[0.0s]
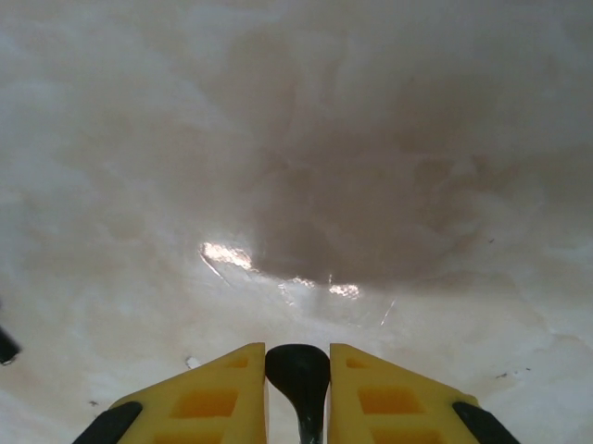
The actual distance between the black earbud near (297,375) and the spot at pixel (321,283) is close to 0.030 m.
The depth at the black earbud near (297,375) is 0.089 m.
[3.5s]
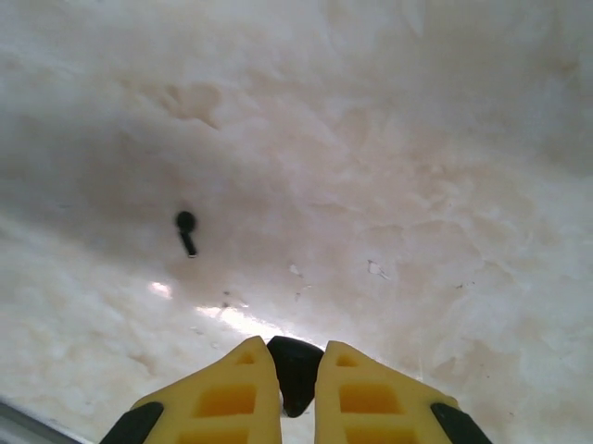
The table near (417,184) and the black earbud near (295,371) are 0.166 m apart.
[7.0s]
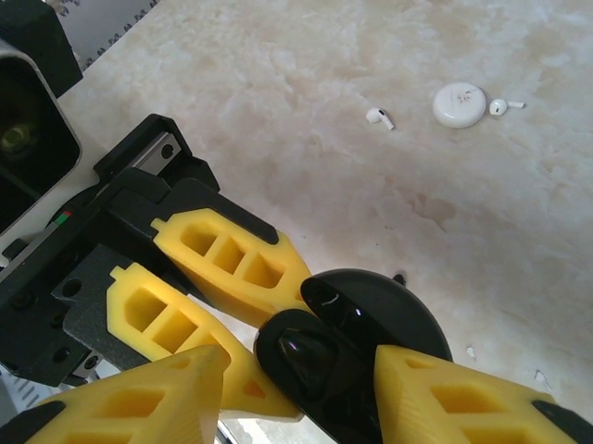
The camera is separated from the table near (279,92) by 0.437 m.
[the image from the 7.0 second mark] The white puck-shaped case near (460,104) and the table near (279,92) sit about 0.203 m from each other.
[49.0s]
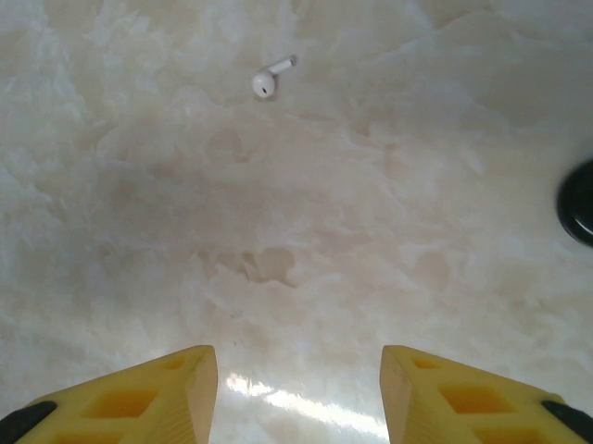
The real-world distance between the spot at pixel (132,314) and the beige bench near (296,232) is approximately 0.155 m.
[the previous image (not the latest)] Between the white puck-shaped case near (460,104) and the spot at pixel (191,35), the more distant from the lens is the spot at pixel (191,35).
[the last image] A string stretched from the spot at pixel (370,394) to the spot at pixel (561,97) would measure 0.207 m.
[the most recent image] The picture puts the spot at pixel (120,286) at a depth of 0.296 m.
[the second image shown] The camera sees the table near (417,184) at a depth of 0.220 m.
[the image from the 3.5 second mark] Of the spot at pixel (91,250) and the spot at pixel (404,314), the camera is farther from the spot at pixel (91,250).
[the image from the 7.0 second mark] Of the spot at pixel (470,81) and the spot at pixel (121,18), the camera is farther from the spot at pixel (121,18).
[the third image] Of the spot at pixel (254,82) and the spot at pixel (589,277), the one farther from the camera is the spot at pixel (254,82).
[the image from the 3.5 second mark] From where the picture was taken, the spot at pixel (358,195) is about 0.227 m away.
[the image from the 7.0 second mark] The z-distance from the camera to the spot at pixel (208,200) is 0.120 m.
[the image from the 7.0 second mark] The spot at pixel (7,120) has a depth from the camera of 0.077 m.
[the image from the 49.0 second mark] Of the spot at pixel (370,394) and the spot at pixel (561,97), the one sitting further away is the spot at pixel (370,394).
